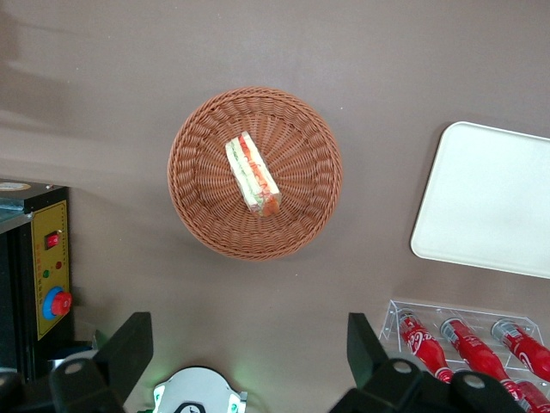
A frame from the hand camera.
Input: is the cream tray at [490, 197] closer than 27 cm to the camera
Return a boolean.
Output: false
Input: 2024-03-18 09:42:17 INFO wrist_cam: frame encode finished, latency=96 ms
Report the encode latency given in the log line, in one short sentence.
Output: The encode latency was 96 ms.
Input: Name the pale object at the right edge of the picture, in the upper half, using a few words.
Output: A white rectangular tray
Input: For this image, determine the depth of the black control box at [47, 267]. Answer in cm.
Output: 57
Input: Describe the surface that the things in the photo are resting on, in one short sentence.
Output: They are resting on a plain, smooth grey-brown surface.
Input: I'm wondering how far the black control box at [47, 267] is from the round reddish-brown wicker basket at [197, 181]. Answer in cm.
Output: 29
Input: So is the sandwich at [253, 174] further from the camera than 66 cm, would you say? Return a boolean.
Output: false
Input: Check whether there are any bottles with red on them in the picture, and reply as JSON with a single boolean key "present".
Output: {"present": true}
